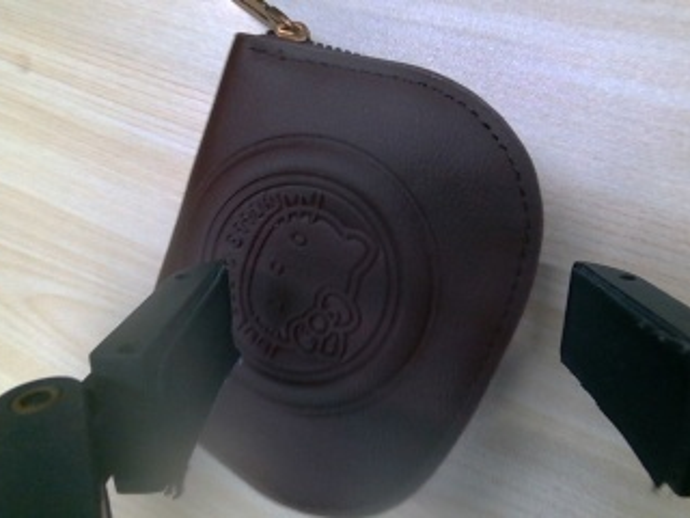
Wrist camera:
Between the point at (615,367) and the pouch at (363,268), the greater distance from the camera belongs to the pouch at (363,268).
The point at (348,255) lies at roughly 10 centimeters from the camera.
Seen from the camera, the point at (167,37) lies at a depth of 14 centimeters.
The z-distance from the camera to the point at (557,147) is 11 centimeters.
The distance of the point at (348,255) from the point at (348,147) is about 2 centimeters.
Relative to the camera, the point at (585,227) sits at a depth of 11 centimeters.
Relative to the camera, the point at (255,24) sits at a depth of 13 centimeters.
